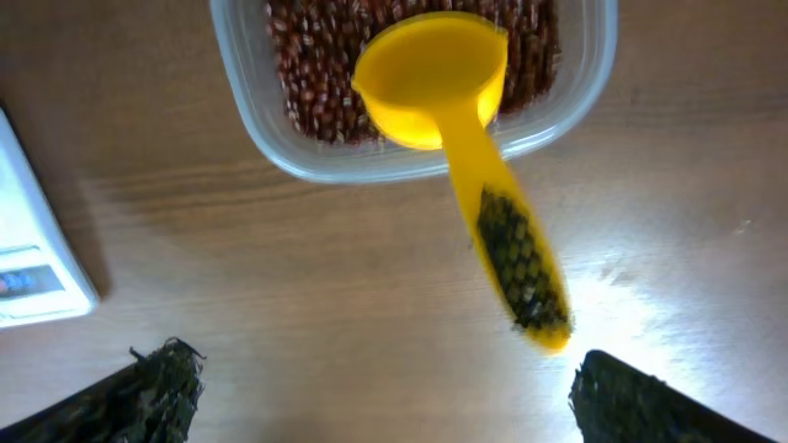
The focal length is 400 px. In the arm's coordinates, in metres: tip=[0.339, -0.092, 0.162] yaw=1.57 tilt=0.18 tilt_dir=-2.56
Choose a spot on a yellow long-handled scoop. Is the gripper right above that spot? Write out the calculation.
Yellow long-handled scoop: pixel (431, 68)
Spot straight below the gripper: (418, 203)
Error right in the picture ≈ 0.006 m
Error up in the picture ≈ 0.076 m
Picture right, in the arm's axes = (cos(yaw), sin(yaw)) = (cos(1.57), sin(1.57)) = (0.001, 1.000)
Picture up, in the arm's axes = (-sin(yaw), cos(yaw)) = (-1.000, 0.001)
Move = error right × picture right + error up × picture up = 0.006 × (0.001, 1.000) + 0.076 × (-1.000, 0.001) = (-0.076, 0.006) m
Target = tip + move = (0.339, -0.092) + (-0.076, 0.006) = (0.263, -0.086) m
Length of the move = √((-0.076)² + 0.006²) = 0.076 m
Lined up (within 0.02 m)? 0.076 ≥ 0.02, so no
